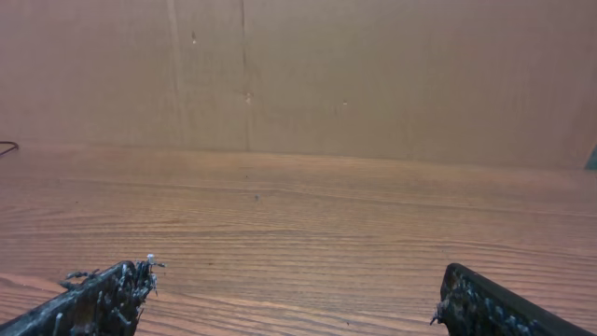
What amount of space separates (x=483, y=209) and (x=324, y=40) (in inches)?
15.08

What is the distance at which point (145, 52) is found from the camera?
0.593 m

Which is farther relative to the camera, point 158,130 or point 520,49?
point 158,130

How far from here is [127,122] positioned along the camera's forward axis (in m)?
0.660

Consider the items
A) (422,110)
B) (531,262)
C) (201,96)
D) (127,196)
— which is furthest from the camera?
(201,96)

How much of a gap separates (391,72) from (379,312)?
0.420m

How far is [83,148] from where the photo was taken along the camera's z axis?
0.665 meters

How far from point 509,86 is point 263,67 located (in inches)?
17.72

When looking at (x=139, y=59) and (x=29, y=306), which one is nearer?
(x=29, y=306)

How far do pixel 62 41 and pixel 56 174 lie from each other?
271 mm

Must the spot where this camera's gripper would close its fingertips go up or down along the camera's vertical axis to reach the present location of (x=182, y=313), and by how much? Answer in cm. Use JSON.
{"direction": "down", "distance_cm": 10.7}

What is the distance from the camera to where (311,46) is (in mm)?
553

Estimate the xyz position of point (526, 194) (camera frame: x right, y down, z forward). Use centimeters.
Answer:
(37.5, 4.6, 48.8)

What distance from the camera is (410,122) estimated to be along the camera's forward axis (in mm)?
587

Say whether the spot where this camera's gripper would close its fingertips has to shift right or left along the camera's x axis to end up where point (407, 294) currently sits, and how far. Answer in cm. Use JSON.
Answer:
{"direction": "right", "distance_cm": 11.4}

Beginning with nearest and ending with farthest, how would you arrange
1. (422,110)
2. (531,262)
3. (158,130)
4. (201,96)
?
1. (531,262)
2. (422,110)
3. (201,96)
4. (158,130)

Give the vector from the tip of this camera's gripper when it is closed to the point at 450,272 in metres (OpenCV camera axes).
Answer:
(0.047, -0.003, -0.003)

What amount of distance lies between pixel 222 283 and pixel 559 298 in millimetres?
346

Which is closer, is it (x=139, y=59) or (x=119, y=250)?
(x=119, y=250)

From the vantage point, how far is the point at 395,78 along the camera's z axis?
0.558m

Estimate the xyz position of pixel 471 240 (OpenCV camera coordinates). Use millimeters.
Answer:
(225, 95, 386)

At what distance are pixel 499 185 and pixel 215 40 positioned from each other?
1.878ft

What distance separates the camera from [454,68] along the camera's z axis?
0.539 m

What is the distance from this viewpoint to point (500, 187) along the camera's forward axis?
510 mm

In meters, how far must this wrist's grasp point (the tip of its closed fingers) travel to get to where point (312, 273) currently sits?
0.255

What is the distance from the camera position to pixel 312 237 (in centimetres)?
39.2

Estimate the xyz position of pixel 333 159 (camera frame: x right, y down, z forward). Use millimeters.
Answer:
(75, -15, 612)
